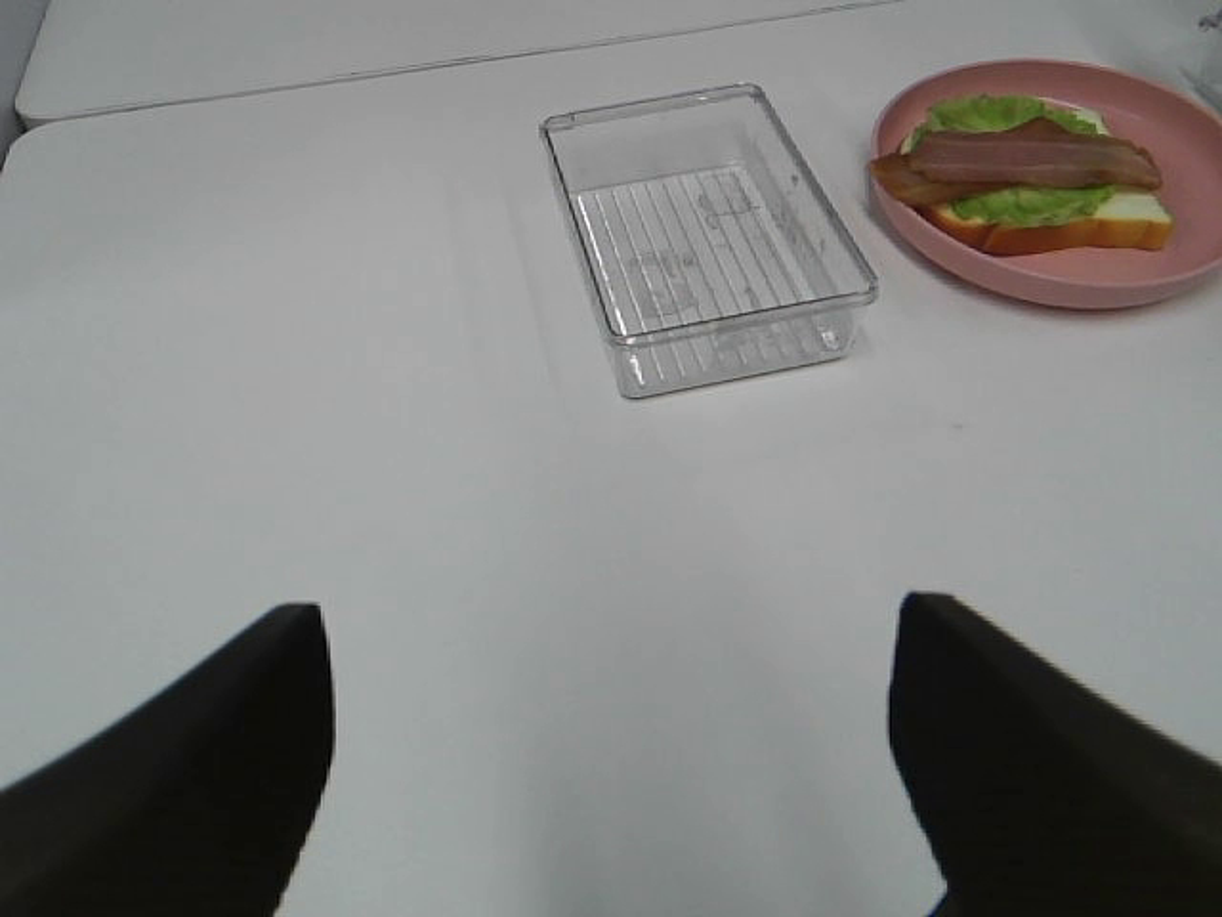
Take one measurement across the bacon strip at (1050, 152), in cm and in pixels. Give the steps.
Actual size: about 13.1 cm
Opposite edges: (915, 150), (1148, 154)
Size in pixels = sqrt((1148 - 915)^2 + (154 - 150)^2) = 233 px
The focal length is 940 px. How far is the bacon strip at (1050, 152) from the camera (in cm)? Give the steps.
Distance = focal length * actual size / size in pixels = 940 * 13.1 / 233 = 52.8 cm
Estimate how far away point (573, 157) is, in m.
0.567
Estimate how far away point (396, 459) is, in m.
0.451
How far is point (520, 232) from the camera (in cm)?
55.8
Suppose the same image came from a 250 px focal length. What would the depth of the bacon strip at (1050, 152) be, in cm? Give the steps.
Distance = focal length * actual size / size in pixels = 250 * 13.1 / 233 = 14.1 cm
